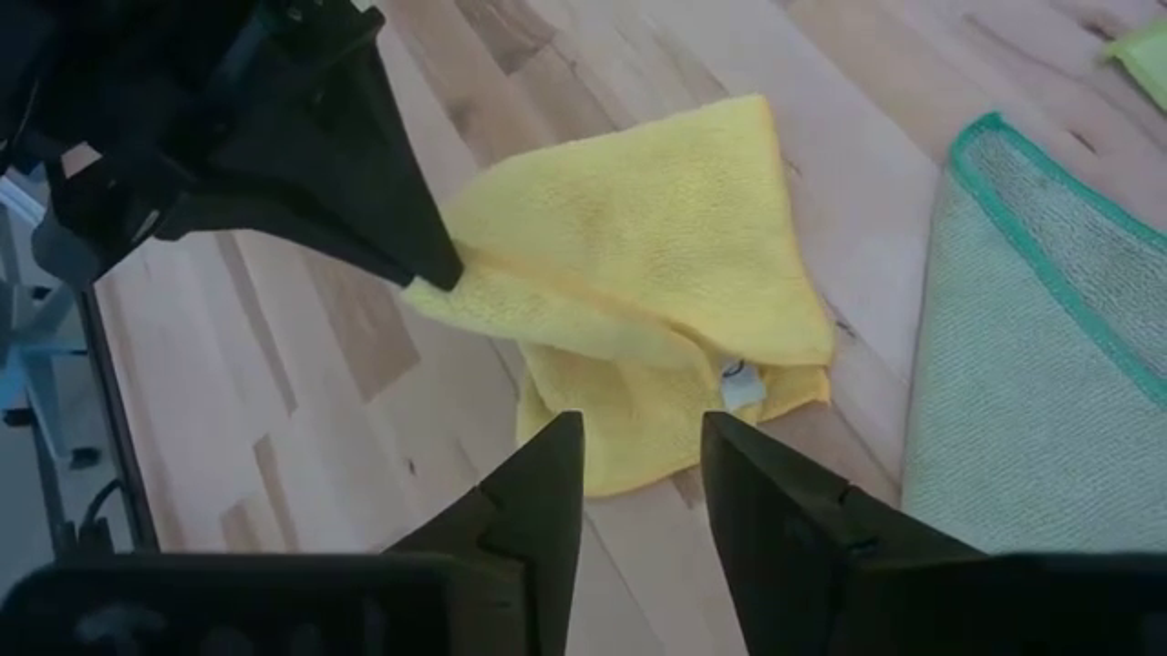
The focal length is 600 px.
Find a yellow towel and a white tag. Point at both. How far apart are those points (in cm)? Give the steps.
Yellow towel: at (686, 215), depth ≈ 25.6 cm
White tag: at (743, 389), depth ≈ 26.0 cm
Offset in the image plane ≈ 7.9 cm
Depth offset = 26.0 - 25.6 = 0.4 cm
Total distance = √(offset in the image plane² + depth offset²) = √(7.9² + 0.4²) = 7.9 cm
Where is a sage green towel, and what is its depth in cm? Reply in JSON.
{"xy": [1034, 467], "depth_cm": 22.3}
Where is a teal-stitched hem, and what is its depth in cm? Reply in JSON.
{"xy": [991, 124], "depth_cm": 24.9}
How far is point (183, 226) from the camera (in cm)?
16.4
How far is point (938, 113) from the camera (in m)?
0.260
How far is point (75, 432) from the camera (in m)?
0.433
